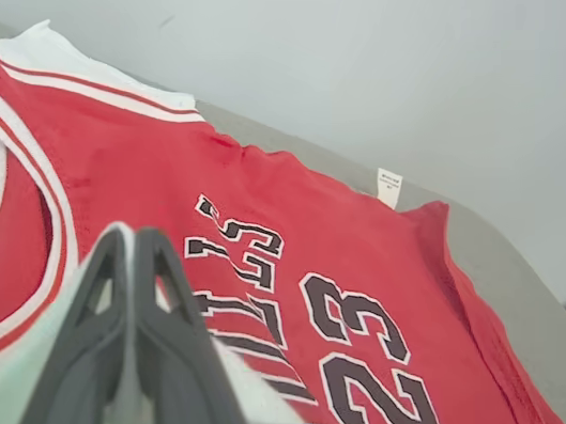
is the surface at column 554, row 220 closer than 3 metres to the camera Yes.
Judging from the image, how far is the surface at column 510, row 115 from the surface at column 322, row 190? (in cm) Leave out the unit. 54.0
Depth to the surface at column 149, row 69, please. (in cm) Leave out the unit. 56.8
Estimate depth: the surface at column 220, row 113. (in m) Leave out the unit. 0.479
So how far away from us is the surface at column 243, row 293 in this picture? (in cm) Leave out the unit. 27.0
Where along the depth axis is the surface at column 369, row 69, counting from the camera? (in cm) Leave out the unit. 69.6
